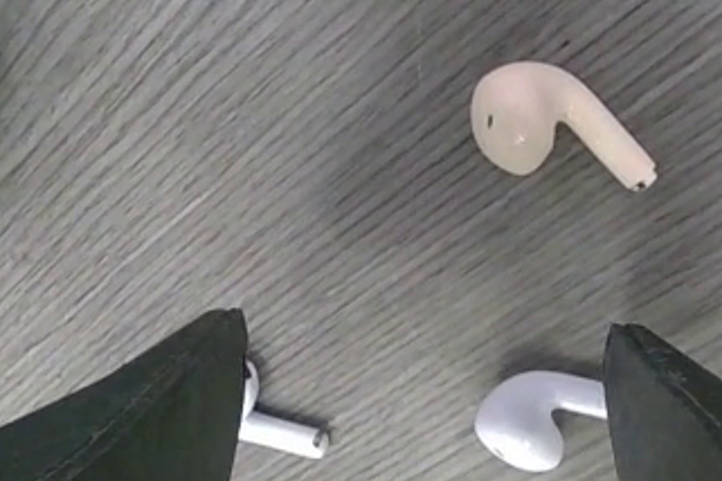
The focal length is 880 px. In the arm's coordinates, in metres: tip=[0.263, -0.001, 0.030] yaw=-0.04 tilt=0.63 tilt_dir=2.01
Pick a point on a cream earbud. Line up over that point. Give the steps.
Cream earbud: at (545, 124)
Going straight down, the gripper lands at: (453, 308)
Gap right in the picture ≈ 0.018 m
Gap up in the picture ≈ 0.039 m
Picture right, in the arm's axes = (cos(yaw), sin(yaw)) = (cos(-0.04), sin(-0.04)) = (0.999, -0.040)
Picture up, in the arm's axes = (-sin(yaw), cos(yaw)) = (0.040, 0.999)
Move = gap right · picture right + gap up · picture up = 0.018 · (0.999, -0.040) + 0.039 · (0.040, 0.999) = (0.020, 0.038) m
Target = tip + move = (0.263, -0.001) + (0.020, 0.038) = (0.283, 0.037) m
Distance to move = √(0.020² + 0.038²) = 0.043 m
Lined up before the move (within 0.02 m)? 0.043 ≥ 0.02, so no
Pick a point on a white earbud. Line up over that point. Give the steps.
White earbud: at (529, 416)
Going straight down, the gripper lands at: (453, 308)
Gap right in the picture ≈ 0.016 m
Gap up in the picture ≈ -0.018 m
Picture right, in the arm's axes = (cos(yaw), sin(yaw)) = (cos(-0.04), sin(-0.04)) = (0.999, -0.040)
Picture up, in the arm's axes = (-sin(yaw), cos(yaw)) = (0.040, 0.999)
Move = gap right · picture right + gap up · picture up = 0.016 · (0.999, -0.040) + (-0.018) · (0.040, 0.999) = (0.015, -0.019) m
Target = tip + move = (0.263, -0.001) + (0.015, -0.019) = (0.278, -0.020) m
Distance to move = √(0.015² + (-0.019)²) = 0.024 m
Lined up before the move (within 0.02 m)? 0.024 ≥ 0.02, so no
